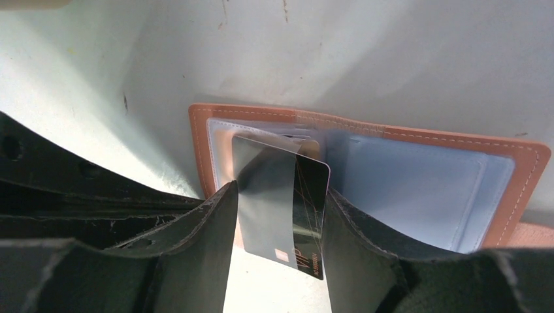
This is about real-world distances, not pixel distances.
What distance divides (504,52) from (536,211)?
75mm

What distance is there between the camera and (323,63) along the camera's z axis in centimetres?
12.7

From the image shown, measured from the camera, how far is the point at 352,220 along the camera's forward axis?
9.5 centimetres

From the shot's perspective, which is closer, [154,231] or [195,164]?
[154,231]

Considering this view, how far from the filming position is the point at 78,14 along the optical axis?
155 millimetres

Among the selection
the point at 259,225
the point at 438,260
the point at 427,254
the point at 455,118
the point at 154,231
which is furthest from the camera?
the point at 259,225

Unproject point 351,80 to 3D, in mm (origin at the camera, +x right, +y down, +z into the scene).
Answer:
(32, -34, 127)

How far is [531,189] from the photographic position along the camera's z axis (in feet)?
0.406

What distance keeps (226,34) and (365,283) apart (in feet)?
0.397

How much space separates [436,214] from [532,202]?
3.9 cm

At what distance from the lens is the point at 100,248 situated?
0.119 m

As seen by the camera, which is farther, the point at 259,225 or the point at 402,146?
the point at 259,225

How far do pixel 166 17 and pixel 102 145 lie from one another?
108mm

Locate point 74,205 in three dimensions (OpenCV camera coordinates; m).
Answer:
(-0.081, 0.019, 0.110)

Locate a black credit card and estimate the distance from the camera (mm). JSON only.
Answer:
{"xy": [281, 215], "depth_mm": 152}

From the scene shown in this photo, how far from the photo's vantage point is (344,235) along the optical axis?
0.092m

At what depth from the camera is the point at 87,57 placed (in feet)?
0.545

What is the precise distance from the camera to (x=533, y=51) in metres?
0.103
